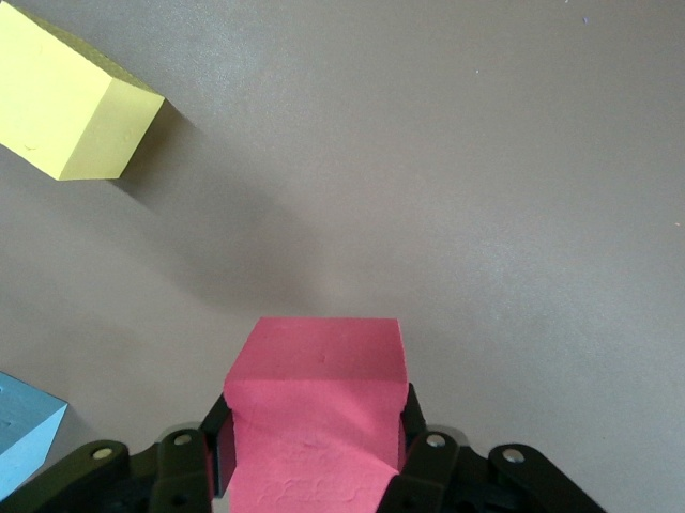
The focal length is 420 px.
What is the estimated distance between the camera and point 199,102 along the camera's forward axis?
0.858 ft

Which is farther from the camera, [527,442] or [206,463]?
[527,442]

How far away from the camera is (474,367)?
0.299 meters

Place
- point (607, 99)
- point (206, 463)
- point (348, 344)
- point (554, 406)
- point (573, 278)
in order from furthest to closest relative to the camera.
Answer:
point (554, 406), point (573, 278), point (607, 99), point (348, 344), point (206, 463)

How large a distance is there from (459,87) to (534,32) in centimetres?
5.4

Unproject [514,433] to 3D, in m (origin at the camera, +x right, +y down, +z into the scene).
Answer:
(0.127, 0.130, 0.310)

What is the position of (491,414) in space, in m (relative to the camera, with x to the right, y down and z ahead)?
(0.108, 0.114, 0.307)

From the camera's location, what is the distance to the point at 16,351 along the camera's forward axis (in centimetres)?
29.9

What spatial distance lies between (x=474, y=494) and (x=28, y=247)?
1.035ft

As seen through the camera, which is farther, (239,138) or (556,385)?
(556,385)

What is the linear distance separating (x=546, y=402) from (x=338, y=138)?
0.242 meters

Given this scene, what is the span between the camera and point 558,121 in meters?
0.262

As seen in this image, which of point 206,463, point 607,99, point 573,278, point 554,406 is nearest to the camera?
point 206,463

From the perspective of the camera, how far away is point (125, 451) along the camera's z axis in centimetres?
11.0

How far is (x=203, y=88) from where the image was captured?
0.259 metres

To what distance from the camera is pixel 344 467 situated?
5.36 inches

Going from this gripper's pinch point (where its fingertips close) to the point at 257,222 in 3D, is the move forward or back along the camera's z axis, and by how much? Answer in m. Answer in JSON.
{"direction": "forward", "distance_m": 0.113}

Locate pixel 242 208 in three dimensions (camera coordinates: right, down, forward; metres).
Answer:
(-0.069, -0.035, 0.275)

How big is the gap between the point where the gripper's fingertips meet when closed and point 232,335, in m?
0.148

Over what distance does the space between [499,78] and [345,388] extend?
221 mm

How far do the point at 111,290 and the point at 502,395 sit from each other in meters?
0.290

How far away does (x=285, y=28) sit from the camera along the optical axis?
25.2 cm

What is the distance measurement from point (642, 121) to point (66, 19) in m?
0.364

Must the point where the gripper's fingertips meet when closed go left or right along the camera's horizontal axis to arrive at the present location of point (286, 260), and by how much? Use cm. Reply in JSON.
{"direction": "left", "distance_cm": 3.0}

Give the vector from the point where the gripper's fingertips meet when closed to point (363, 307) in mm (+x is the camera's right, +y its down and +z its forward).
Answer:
(22, -30, 125)

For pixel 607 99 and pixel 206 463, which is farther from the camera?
pixel 607 99

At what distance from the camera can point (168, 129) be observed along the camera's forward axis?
26.5 cm
